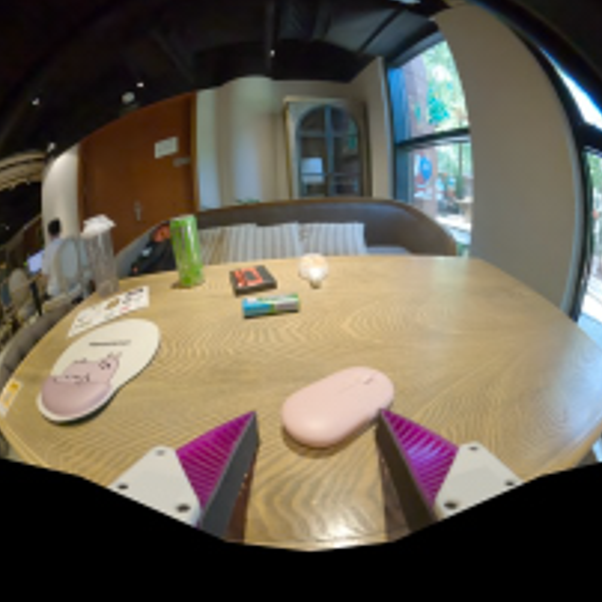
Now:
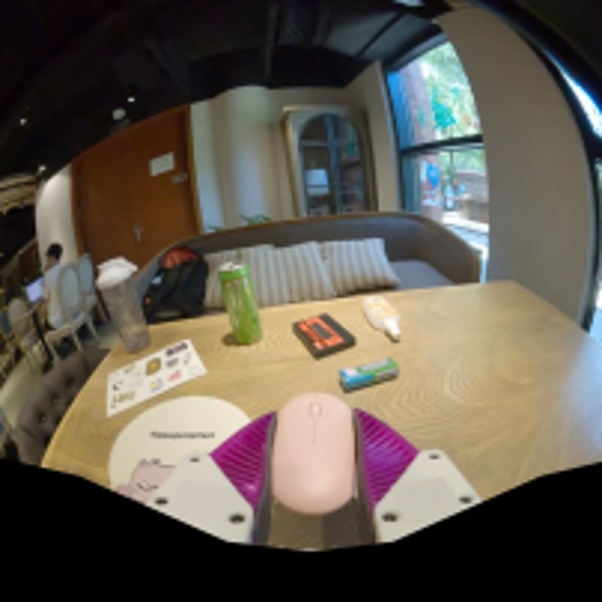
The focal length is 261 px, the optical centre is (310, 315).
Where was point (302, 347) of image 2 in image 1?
[230, 288]
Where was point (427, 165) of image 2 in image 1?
[421, 159]
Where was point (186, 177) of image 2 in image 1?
[188, 160]
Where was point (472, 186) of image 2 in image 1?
[461, 178]
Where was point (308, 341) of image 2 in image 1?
[234, 282]
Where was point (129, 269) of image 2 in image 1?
[108, 225]
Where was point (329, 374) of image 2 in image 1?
[240, 306]
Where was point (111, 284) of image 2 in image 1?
[90, 236]
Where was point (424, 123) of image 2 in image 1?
[420, 118]
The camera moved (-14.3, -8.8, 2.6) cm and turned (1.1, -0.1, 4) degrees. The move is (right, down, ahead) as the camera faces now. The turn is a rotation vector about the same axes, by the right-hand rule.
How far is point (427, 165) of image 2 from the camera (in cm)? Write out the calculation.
Same point in image 1: (421, 159)
Lens distortion: too large to triangulate
Estimated depth ≈ 175.6 cm
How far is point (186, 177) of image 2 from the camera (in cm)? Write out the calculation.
Same point in image 1: (188, 160)
Lens distortion: too large to triangulate
Estimated depth ≈ 248.9 cm
